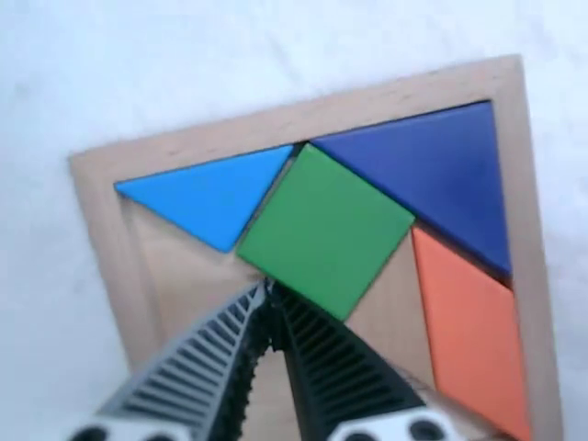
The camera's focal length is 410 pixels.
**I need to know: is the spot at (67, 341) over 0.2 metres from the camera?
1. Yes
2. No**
2

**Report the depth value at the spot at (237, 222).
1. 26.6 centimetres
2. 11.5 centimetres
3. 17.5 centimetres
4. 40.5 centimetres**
2

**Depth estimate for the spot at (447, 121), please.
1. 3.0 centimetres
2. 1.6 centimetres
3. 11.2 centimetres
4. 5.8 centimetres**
3

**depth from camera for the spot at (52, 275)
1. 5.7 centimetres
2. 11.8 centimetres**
2

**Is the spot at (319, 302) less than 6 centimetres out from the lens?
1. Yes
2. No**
2

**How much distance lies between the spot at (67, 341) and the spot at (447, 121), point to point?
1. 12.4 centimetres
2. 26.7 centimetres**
1

